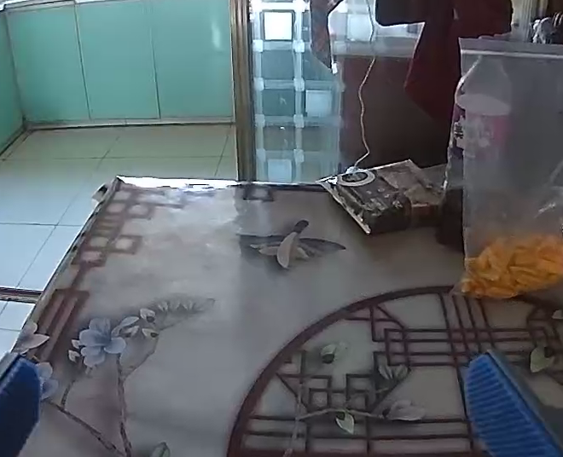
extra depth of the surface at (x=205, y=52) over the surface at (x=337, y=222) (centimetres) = 185
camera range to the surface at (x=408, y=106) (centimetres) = 115
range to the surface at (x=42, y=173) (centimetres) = 234
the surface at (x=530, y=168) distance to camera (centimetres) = 50
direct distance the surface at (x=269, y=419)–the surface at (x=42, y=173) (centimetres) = 228
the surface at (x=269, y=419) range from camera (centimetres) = 42
